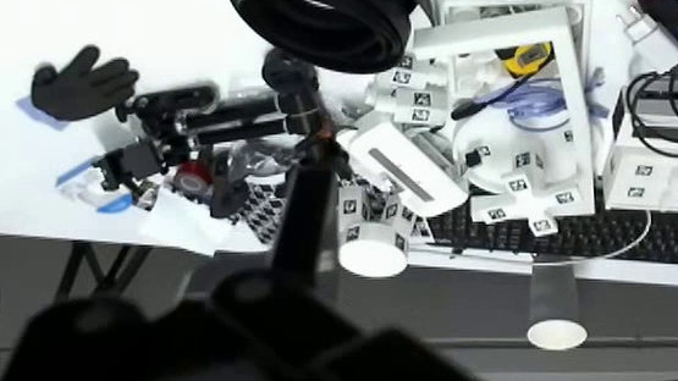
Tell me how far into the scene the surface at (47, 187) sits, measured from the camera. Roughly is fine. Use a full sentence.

The depth of the surface at (47, 187) is 1.42 meters.

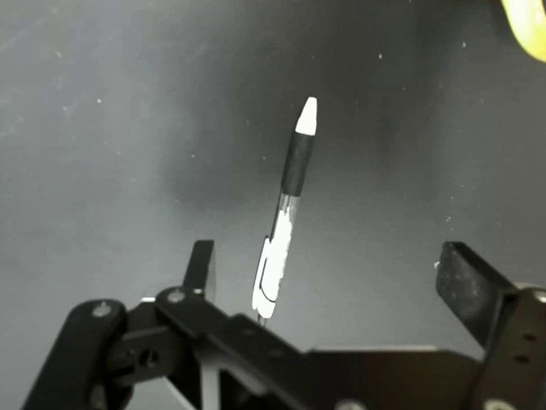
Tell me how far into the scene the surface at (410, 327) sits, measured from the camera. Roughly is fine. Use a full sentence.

The depth of the surface at (410, 327) is 0.27 meters.

